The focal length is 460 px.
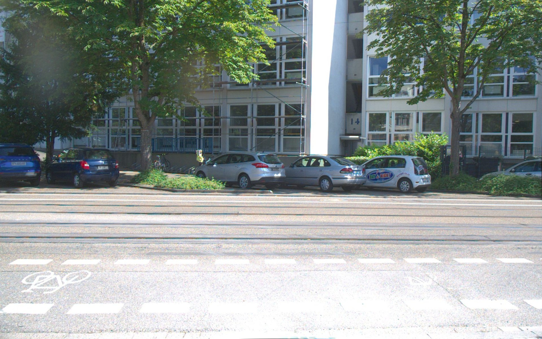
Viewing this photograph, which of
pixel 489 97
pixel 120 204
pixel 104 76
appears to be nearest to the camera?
pixel 120 204

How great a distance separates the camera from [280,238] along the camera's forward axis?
8.18 meters

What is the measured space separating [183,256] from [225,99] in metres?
22.1

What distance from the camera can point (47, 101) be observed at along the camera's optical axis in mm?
23391

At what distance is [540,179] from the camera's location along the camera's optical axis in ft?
58.7

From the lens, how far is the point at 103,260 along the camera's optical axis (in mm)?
6527

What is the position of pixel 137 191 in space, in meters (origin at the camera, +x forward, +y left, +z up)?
(16.58, 5.01, -0.87)

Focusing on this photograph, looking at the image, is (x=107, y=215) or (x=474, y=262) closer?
(x=474, y=262)

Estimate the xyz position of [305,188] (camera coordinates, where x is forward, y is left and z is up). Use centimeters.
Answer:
(2046, -137, -91)

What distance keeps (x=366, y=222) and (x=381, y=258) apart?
3240 millimetres

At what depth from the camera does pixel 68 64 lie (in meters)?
18.9

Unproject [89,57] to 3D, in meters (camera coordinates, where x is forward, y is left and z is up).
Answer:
(19.87, 8.10, 4.55)

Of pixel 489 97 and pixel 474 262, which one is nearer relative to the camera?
pixel 474 262

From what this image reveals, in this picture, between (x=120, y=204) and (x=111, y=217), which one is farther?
(x=120, y=204)

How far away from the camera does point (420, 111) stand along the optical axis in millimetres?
30621

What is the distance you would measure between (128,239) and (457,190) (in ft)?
49.5

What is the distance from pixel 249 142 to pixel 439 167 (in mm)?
11025

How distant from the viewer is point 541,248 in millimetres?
7595

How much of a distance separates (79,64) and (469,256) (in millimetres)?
17928

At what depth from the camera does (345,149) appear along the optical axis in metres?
33.5

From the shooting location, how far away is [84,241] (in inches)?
301

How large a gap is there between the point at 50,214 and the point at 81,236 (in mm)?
3196

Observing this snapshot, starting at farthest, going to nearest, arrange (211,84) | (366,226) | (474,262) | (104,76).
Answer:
(211,84)
(104,76)
(366,226)
(474,262)
